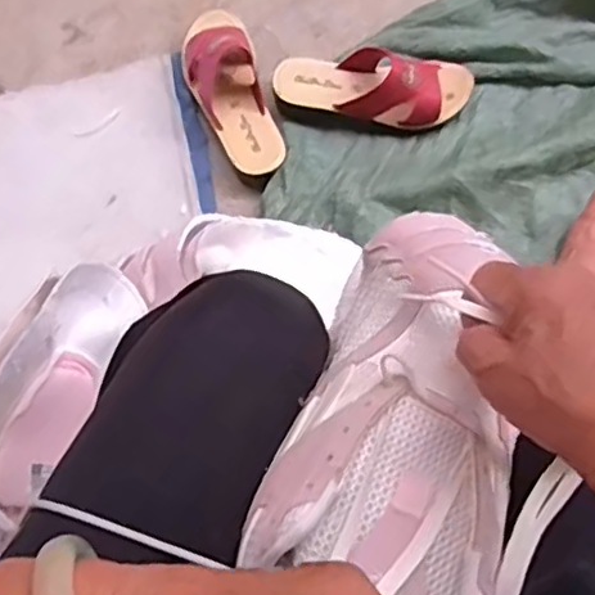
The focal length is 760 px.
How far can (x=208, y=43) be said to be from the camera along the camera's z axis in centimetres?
84.0

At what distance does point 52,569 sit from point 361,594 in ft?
0.34

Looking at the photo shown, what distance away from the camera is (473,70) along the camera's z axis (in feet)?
2.94

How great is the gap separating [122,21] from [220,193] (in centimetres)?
26.6

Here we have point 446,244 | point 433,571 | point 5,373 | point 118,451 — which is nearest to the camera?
point 433,571

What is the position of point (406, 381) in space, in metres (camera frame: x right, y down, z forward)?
(0.053, 0.041, 0.370)

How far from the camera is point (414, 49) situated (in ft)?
2.94

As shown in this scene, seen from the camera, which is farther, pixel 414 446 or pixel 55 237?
pixel 55 237

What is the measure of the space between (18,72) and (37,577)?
787mm

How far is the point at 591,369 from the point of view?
0.28m

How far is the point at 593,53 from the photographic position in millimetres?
879

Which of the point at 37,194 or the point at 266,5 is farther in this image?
the point at 266,5

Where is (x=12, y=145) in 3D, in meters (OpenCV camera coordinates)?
(-0.326, -0.173, 0.863)

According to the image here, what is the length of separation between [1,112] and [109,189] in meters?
0.17

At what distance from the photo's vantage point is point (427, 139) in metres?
0.88

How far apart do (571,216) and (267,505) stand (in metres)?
0.61

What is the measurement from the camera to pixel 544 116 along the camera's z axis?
0.88m

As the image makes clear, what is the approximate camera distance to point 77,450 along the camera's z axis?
15.88 inches

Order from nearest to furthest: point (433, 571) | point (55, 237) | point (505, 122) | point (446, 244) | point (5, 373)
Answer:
point (433, 571) < point (446, 244) < point (5, 373) < point (55, 237) < point (505, 122)

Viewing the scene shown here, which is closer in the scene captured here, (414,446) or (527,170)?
(414,446)

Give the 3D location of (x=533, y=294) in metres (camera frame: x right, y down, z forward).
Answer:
(0.094, -0.001, 0.302)

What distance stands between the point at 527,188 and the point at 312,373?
1.726 feet

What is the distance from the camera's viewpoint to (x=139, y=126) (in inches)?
34.29
